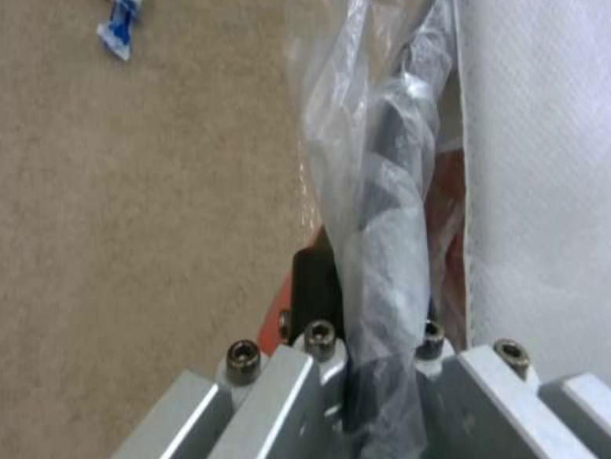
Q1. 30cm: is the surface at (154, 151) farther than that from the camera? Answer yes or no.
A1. Yes.

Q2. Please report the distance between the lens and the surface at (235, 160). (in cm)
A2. 53.3cm.

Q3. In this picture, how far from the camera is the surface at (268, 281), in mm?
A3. 481mm.

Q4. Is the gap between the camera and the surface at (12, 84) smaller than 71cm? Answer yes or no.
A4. Yes.

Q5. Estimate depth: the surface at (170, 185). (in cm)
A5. 49.9cm.

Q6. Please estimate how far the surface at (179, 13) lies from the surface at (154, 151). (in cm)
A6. 19.7cm.

